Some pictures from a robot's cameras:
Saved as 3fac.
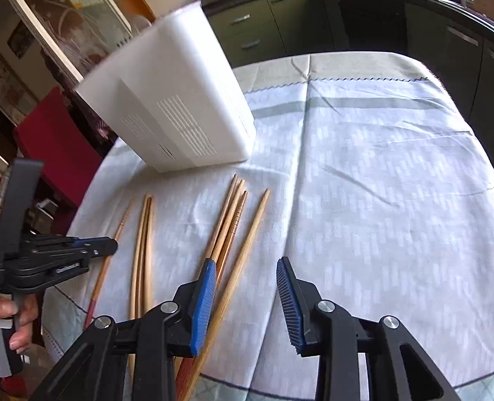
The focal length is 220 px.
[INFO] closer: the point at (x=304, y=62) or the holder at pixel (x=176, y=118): the holder at pixel (x=176, y=118)
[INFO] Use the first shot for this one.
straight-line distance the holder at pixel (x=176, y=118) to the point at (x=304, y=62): 26 centimetres
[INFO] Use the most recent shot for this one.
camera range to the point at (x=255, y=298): 15 centimetres
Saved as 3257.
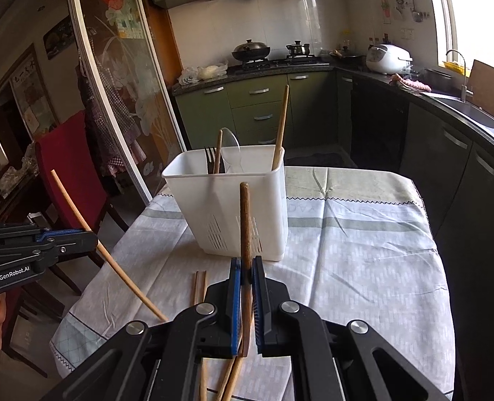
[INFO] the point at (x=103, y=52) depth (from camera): 68 centimetres
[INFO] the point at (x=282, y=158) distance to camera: 24 centimetres
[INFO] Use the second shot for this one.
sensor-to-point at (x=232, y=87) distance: 152 centimetres
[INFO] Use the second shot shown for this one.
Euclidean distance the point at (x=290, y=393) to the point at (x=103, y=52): 123 centimetres
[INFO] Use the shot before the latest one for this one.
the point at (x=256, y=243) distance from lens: 17 centimetres
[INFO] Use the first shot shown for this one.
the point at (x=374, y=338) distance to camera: 6 centimetres
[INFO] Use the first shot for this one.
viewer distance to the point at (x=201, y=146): 21 centimetres
